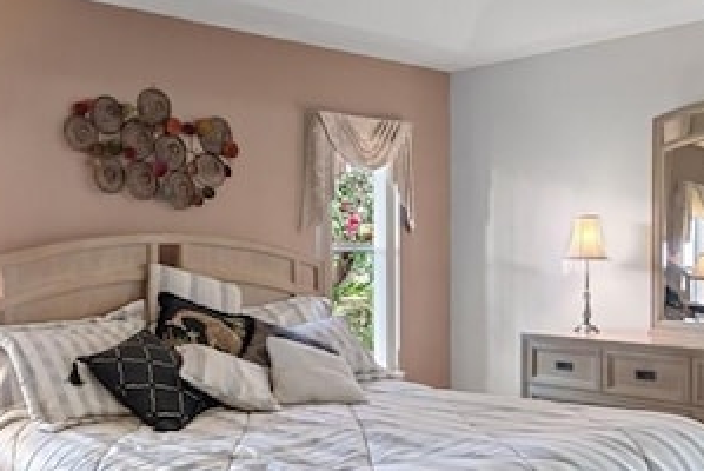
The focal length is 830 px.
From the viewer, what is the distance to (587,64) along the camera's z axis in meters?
5.29

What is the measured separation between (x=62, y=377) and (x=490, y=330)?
10.9 ft

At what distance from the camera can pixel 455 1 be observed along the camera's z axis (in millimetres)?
4735

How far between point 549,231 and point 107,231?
2817 millimetres

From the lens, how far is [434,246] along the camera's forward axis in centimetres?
583

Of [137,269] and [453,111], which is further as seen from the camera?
[453,111]

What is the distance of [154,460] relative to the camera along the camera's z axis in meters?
2.51

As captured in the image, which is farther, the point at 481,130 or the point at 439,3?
the point at 481,130

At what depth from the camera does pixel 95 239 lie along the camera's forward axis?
388 centimetres

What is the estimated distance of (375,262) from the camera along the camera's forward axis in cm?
552

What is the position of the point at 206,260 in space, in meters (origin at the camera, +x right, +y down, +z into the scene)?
(-0.78, 0.13, 4.35)

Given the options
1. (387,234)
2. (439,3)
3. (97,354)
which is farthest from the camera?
(387,234)

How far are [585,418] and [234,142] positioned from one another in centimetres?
238

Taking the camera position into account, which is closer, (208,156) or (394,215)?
(208,156)

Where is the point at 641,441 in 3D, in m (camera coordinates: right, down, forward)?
(0.91, 0.66, 2.83)

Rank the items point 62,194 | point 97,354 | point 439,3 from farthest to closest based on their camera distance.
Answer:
point 439,3, point 62,194, point 97,354

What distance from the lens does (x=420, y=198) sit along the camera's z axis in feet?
18.8

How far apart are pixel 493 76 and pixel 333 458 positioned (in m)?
3.72

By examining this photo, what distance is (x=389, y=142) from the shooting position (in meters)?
5.39

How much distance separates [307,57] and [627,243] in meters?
2.16

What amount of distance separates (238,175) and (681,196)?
7.98ft

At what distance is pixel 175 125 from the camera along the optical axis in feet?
14.0

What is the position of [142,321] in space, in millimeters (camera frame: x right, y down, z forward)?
(-976, 399, 3773)
